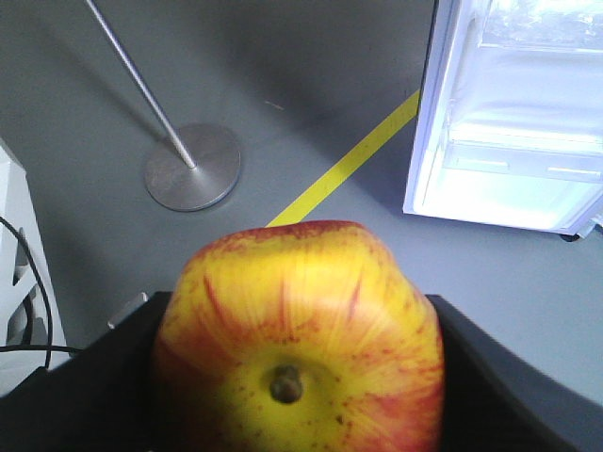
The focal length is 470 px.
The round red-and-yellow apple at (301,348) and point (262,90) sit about 141.4 cm from each other.
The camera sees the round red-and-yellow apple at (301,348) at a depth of 8.9 cm.
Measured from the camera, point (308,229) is 10.5 cm away.
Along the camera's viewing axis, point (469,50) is 60.3 cm out.
